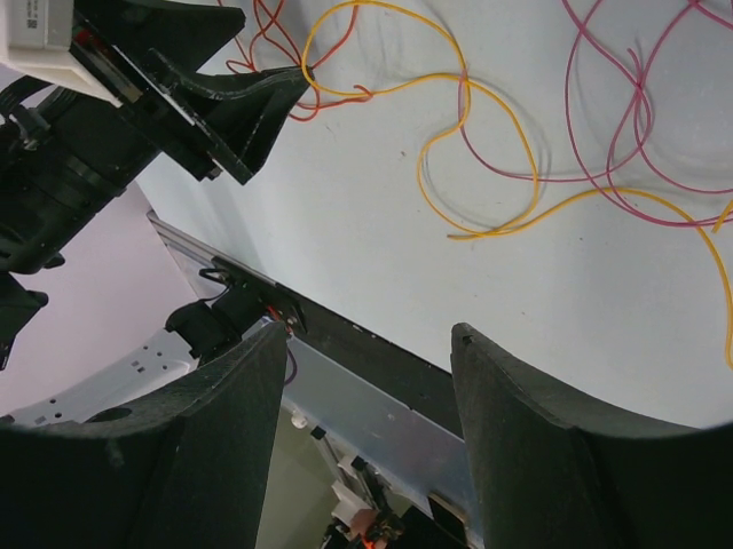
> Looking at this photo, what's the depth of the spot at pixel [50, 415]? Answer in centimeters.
44.0
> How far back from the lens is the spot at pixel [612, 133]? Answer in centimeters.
20.8
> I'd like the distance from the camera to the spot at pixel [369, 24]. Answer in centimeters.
25.5
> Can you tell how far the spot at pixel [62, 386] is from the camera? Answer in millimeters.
815
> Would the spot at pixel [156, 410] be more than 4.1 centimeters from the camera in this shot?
Yes
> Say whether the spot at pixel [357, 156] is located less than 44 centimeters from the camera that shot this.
Yes
